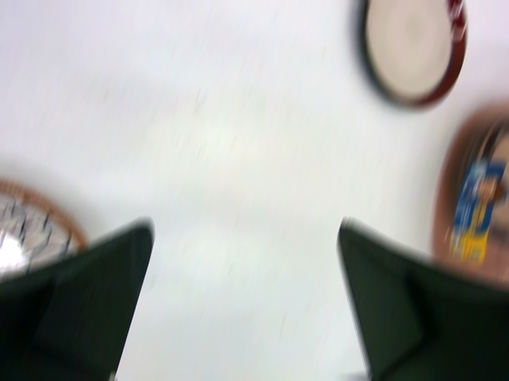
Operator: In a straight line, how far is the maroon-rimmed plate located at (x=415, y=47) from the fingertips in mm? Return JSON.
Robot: {"result_mm": 433}
